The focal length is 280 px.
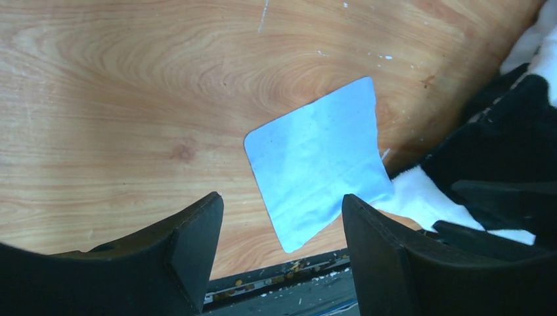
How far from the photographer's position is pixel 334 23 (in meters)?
0.215

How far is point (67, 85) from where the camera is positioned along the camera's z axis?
0.143 m

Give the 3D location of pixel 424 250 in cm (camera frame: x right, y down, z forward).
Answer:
(3.7, 2.4, 7.4)

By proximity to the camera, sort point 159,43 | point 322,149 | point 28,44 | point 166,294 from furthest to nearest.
1. point 322,149
2. point 159,43
3. point 28,44
4. point 166,294

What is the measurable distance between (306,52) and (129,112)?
5.03 inches

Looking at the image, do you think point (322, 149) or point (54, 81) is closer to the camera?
point (54, 81)

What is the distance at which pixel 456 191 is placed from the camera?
25.4 centimetres

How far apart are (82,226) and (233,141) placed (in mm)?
108

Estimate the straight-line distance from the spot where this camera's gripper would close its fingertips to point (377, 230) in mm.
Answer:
64

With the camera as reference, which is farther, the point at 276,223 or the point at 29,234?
the point at 276,223

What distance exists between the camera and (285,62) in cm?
20.5

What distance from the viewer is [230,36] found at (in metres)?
0.178

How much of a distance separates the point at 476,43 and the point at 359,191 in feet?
0.738

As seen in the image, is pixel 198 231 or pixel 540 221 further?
pixel 540 221

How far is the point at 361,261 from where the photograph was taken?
112 millimetres

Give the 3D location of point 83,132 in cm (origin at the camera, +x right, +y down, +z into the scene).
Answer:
(-11.0, -1.6, 15.5)

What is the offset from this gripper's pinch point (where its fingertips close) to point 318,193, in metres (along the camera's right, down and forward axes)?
(0.035, 0.013, 0.123)

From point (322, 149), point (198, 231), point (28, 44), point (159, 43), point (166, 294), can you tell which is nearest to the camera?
point (166, 294)

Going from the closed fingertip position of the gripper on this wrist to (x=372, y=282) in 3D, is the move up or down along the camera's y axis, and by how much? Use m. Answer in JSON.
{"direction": "down", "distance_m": 0.024}

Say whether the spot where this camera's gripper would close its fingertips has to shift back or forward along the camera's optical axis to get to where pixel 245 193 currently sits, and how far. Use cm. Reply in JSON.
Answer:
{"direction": "forward", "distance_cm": 8.0}

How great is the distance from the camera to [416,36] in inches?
10.55

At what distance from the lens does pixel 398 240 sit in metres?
0.084

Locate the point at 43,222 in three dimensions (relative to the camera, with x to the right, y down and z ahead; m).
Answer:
(-0.137, 0.035, 0.160)

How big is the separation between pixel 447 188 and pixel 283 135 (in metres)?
0.182

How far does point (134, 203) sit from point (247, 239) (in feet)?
0.331

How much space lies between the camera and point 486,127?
0.275m

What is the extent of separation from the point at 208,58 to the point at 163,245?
0.430ft
